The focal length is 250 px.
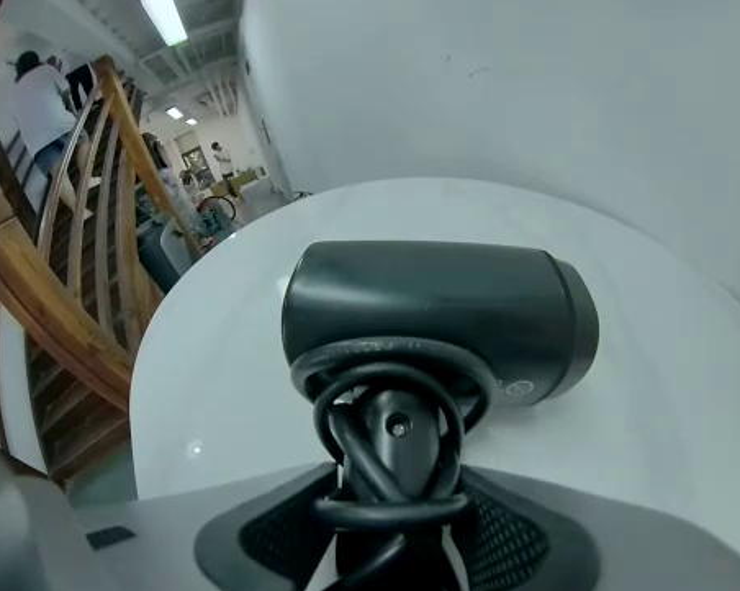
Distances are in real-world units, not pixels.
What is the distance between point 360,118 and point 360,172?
205mm

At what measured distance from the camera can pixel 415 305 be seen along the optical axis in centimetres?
9.4

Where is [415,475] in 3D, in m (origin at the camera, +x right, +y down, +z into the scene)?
(0.015, 0.064, 0.073)

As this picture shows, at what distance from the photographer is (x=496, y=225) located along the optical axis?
26.8 centimetres

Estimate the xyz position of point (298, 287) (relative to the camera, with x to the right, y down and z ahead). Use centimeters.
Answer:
(-2.9, -0.4, 10.0)

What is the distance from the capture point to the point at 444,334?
0.300 ft

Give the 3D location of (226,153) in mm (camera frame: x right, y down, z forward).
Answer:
(-2455, -2504, 3818)

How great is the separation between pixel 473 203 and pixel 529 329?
0.912 ft

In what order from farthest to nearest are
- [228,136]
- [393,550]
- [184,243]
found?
1. [228,136]
2. [184,243]
3. [393,550]

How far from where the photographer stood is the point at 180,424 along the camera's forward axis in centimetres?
15.6

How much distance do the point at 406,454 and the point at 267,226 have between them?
0.42m

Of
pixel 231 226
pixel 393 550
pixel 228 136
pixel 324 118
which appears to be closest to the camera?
pixel 393 550

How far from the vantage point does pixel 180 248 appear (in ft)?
6.98

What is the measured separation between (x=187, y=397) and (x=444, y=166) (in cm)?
60.8

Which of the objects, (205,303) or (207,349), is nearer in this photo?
(207,349)

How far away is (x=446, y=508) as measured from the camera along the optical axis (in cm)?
6.0

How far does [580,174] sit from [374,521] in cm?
43.4

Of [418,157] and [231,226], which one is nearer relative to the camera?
[418,157]

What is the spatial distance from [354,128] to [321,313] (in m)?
0.95

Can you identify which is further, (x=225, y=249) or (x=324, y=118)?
(x=324, y=118)

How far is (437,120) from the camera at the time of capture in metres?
0.48

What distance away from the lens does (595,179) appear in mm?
250

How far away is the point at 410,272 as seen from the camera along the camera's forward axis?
0.322ft
